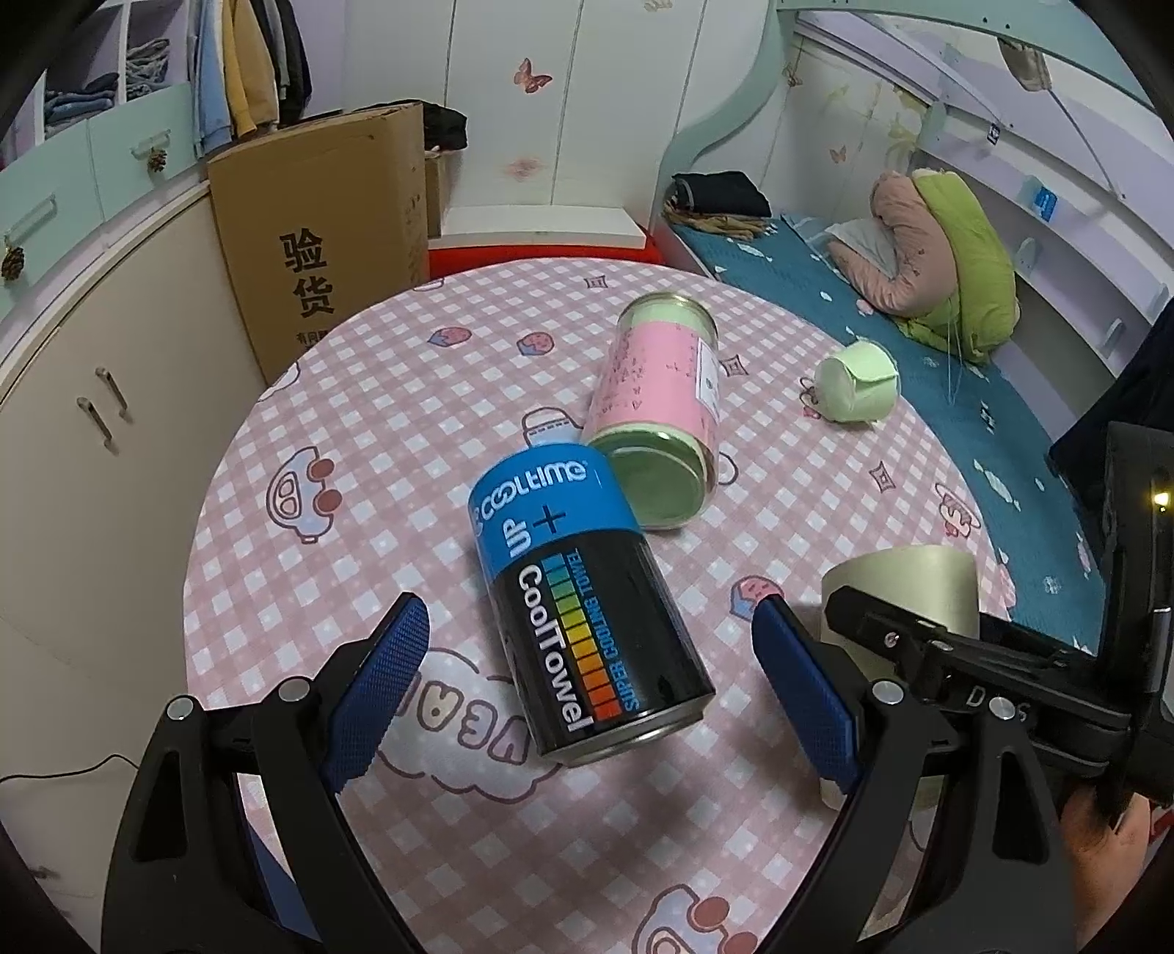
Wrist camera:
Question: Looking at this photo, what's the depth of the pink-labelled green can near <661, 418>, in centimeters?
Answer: 19.4 centimeters

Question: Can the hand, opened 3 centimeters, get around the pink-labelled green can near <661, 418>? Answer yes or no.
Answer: No

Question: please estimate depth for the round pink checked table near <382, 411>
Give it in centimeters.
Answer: 27.2 centimeters

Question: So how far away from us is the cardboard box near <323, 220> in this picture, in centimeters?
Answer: 71.6 centimeters

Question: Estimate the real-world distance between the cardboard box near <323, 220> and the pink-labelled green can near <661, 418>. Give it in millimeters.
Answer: 933 millimeters

